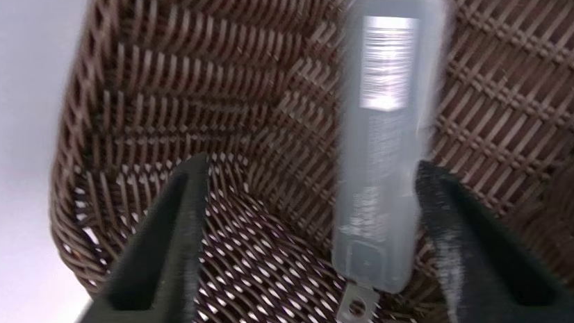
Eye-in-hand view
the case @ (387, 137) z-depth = 19 cm
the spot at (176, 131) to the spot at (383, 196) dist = 10 cm
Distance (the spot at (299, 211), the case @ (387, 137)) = 7 cm
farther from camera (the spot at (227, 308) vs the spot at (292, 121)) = the spot at (292, 121)
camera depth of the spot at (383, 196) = 19 cm
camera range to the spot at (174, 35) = 18 cm
